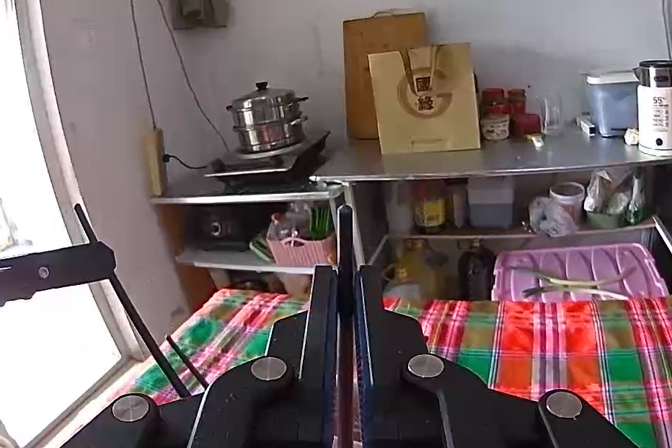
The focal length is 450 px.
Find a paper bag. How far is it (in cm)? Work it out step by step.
Pixel: (425, 89)
Edges: (375, 106), (474, 94)
Span in the image = sqrt((474 - 375)^2 + (106 - 94)^2) = 100 px
Physical span ≈ 30.3 cm
Depth = focal length * physical span / span in the image = 450 * 30.3 / 100 = 136.3 cm
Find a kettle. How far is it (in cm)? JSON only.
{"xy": [661, 99], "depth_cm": 89.7}
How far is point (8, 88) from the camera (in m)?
1.191
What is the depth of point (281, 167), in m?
1.328
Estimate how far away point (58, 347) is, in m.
1.266
